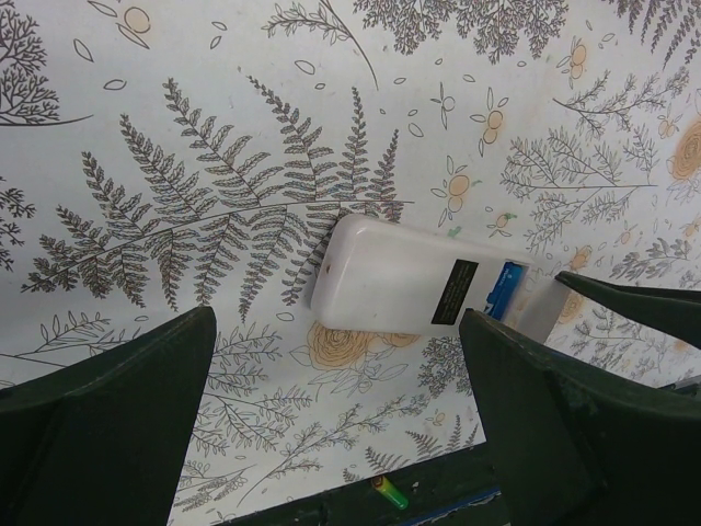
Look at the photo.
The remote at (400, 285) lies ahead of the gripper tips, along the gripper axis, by 0.043 meters.
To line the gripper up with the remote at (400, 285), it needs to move 0.029 meters right.
